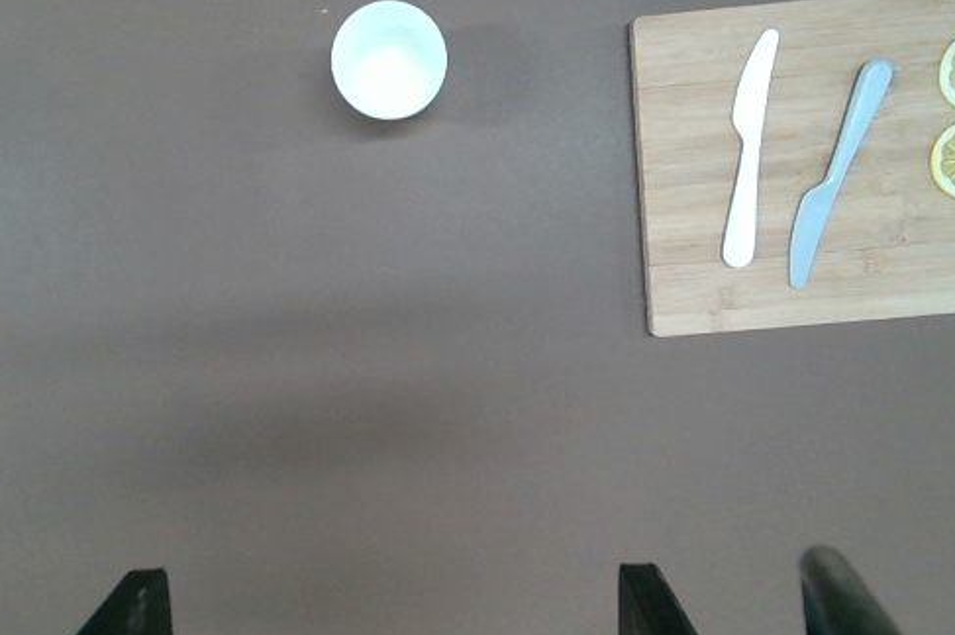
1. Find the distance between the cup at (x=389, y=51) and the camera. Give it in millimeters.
about 535 millimeters
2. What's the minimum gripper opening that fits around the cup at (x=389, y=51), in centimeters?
about 7.6 centimeters
